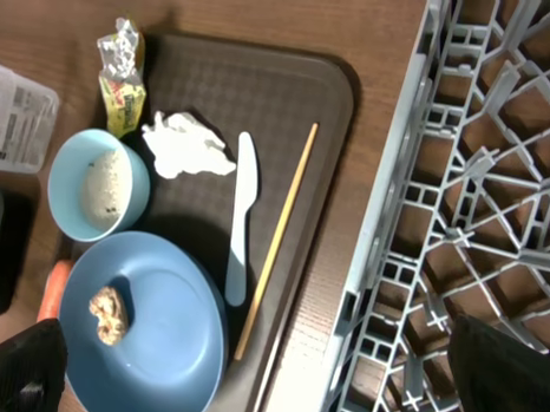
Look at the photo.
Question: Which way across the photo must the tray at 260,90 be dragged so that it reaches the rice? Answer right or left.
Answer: Left.

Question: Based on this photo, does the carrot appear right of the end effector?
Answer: No.

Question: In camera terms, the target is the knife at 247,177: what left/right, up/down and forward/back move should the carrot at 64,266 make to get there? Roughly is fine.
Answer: Right: 0.21 m, up: 0.10 m, back: 0.06 m.

